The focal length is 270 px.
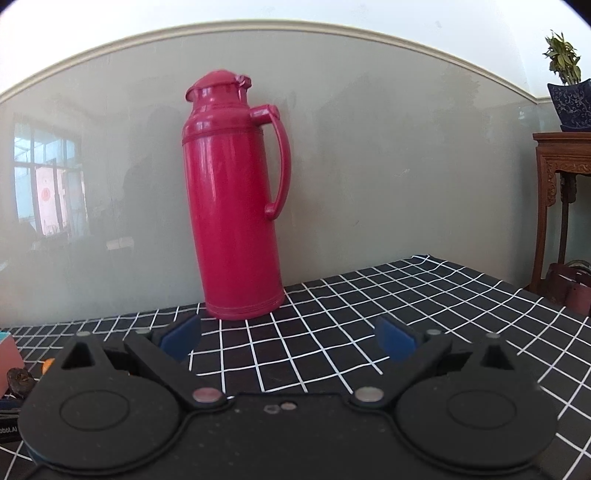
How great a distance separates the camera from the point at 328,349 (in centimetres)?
30.2

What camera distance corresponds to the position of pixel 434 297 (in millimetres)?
382

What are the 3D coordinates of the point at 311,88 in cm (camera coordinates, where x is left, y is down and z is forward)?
(-4.3, -32.4, 48.0)

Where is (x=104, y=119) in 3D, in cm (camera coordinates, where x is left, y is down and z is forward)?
(35.3, -25.1, 39.0)

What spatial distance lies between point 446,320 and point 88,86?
743 millimetres

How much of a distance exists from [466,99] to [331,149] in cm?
49.2

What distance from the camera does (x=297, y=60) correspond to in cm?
46.0

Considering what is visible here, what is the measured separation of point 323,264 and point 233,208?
244 mm

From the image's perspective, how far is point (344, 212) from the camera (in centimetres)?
54.3

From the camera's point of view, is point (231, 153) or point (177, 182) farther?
point (177, 182)

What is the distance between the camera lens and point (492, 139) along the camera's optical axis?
629mm

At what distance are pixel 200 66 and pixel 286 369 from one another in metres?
0.528

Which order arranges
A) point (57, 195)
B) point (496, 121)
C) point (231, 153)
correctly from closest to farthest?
1. point (231, 153)
2. point (57, 195)
3. point (496, 121)

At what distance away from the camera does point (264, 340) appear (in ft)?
1.103

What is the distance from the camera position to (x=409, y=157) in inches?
22.10

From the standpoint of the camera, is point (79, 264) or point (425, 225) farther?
point (425, 225)

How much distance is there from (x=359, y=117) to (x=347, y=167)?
116 mm

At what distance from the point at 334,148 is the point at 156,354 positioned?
518mm

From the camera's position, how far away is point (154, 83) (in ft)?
1.319

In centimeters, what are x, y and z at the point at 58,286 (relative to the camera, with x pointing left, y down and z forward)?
(48.0, 7.4, 41.5)

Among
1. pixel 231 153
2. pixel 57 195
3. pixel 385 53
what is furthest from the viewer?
pixel 385 53

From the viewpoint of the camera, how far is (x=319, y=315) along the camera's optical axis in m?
0.387

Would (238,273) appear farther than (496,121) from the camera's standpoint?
No
